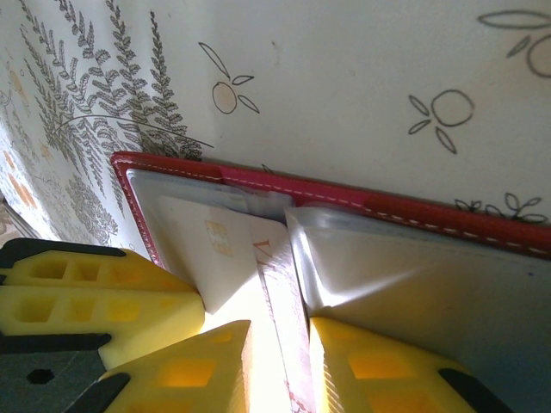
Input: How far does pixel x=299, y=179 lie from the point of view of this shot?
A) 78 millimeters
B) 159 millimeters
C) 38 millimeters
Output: A)
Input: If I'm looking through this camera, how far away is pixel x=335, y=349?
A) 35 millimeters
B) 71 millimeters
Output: B)
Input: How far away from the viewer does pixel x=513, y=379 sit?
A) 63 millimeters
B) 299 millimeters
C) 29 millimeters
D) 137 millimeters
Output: A)
